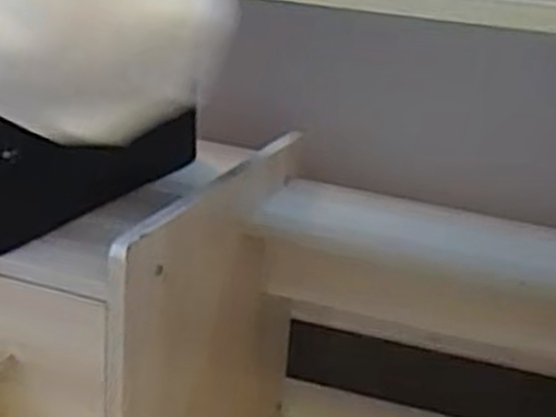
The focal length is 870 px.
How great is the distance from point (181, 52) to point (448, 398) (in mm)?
880

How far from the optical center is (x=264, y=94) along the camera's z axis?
3.650 ft

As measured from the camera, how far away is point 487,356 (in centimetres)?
111.1

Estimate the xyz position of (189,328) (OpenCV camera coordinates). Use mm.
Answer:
(-96, 130, 977)

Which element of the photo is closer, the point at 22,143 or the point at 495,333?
the point at 22,143

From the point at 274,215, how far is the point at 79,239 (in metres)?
0.215

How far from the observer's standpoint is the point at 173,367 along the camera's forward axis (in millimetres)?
988

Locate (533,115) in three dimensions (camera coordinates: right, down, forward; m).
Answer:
(0.303, -0.110, 1.006)

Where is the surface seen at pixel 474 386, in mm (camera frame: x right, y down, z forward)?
(256, 231, 1130)

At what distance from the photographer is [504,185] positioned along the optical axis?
109.3 centimetres

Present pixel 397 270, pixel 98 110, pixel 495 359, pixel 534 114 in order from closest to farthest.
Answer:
pixel 98 110 → pixel 397 270 → pixel 534 114 → pixel 495 359

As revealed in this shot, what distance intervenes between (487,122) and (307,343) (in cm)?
39.0

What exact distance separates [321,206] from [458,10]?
1.667ft

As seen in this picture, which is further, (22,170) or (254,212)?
(254,212)

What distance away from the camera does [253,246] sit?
3.008 ft

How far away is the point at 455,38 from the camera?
96.7 centimetres

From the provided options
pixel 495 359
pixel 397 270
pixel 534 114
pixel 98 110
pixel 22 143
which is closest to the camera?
pixel 98 110

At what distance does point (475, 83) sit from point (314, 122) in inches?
8.77

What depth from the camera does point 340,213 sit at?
93.3 centimetres

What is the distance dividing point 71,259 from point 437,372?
572 mm

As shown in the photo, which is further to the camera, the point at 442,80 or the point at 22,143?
the point at 442,80

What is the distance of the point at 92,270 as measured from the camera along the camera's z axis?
29.37 inches

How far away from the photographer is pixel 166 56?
0.369 m
